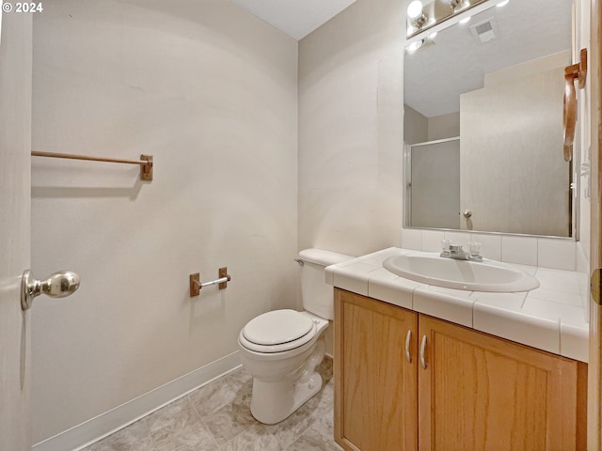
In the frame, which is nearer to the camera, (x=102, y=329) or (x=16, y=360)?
(x=16, y=360)

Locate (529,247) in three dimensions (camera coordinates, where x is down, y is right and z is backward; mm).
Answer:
(94, 967, -1084)

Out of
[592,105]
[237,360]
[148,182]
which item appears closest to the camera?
[592,105]

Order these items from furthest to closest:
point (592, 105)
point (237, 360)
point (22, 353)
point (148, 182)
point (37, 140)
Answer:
point (237, 360), point (148, 182), point (37, 140), point (22, 353), point (592, 105)

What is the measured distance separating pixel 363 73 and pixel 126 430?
92.6 inches

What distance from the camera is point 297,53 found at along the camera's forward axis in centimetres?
204

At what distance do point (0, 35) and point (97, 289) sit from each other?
1210 millimetres

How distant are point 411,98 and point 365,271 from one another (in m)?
1.04

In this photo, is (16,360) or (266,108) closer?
(16,360)

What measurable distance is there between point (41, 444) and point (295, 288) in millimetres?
1528

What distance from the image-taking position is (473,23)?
1219 mm

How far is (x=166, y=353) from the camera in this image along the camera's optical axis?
142 centimetres

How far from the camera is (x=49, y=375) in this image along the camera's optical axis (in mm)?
1097

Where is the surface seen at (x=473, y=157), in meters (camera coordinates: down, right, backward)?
(-0.33, 0.83, -1.23)

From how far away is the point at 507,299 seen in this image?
714 millimetres

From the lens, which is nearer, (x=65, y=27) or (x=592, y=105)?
(x=592, y=105)

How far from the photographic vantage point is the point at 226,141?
1.62 metres

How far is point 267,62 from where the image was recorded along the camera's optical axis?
1831 millimetres

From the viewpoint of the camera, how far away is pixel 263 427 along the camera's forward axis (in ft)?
4.14

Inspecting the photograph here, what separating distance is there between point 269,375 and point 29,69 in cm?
133

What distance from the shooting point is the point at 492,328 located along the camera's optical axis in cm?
67

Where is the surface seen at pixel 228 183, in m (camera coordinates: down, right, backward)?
(-0.27, -0.47, -1.64)

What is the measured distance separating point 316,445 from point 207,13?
2367 millimetres
